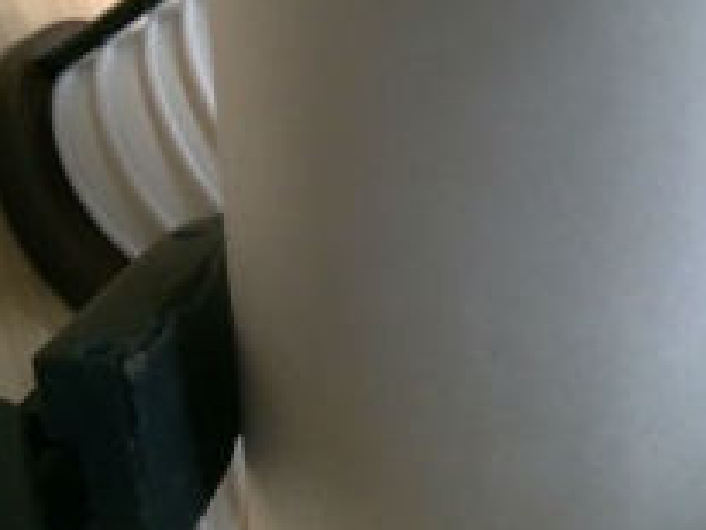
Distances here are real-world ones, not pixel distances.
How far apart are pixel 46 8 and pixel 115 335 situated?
21.3 cm

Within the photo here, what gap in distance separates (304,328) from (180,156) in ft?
0.469

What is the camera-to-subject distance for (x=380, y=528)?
68mm

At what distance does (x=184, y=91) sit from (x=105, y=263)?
5.1 centimetres

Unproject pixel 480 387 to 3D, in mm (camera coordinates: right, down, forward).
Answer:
(10, 9, 57)

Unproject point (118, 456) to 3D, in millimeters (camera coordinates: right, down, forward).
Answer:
(-19, 16, 69)

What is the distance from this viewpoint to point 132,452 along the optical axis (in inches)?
2.72

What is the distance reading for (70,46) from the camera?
213 mm

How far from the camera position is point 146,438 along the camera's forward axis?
7.0 cm

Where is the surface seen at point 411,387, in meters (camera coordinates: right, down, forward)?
(0.005, 0.009, 0.059)

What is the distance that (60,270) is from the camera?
0.207 meters

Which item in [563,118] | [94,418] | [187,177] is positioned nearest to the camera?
[563,118]

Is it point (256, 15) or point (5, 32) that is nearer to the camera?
point (256, 15)

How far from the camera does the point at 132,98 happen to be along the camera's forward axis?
201 millimetres

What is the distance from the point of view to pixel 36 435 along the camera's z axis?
0.231ft

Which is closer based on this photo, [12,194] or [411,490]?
[411,490]

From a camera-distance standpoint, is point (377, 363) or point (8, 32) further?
point (8, 32)

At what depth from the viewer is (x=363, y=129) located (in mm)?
52

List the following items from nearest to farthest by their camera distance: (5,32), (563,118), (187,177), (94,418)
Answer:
(563,118) < (94,418) < (187,177) < (5,32)

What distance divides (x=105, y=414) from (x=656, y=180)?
49 millimetres

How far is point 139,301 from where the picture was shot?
7.7 cm

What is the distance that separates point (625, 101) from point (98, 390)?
0.049 m

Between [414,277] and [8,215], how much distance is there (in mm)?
176
